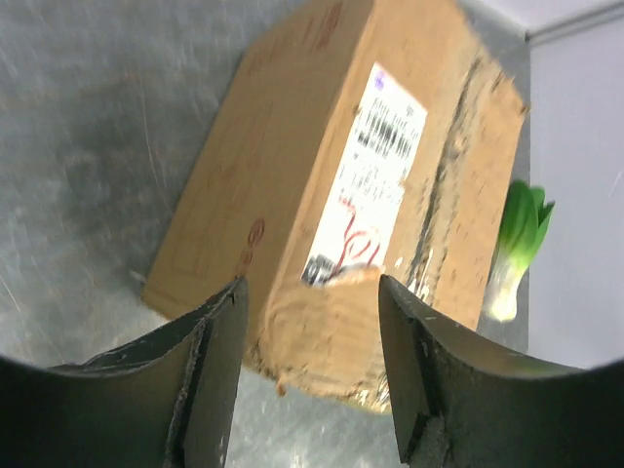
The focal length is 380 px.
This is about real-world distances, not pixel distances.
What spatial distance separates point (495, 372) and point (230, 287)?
97 mm

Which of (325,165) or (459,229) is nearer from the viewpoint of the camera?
(325,165)

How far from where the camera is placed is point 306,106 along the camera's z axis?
0.215 meters

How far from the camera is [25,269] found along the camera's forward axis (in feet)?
0.867

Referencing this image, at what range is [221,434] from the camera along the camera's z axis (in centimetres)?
10.6

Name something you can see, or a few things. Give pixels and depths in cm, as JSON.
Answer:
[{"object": "bok choy", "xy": [517, 244], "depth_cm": 63.2}]

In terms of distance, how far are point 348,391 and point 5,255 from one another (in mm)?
245

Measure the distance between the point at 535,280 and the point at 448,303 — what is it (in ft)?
2.181

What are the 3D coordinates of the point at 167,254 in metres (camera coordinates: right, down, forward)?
(-0.119, 0.016, 0.299)

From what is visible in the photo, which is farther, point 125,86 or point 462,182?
point 125,86

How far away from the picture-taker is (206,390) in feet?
0.298

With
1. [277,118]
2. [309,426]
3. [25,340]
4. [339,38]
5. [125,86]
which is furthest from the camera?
[309,426]

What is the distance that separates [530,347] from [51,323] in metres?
0.882

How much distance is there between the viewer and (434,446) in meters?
0.078

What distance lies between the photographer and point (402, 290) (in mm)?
126

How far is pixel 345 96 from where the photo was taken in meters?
0.198

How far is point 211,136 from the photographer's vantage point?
0.332 meters

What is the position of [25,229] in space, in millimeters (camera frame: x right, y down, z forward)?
(-204, -4, 263)
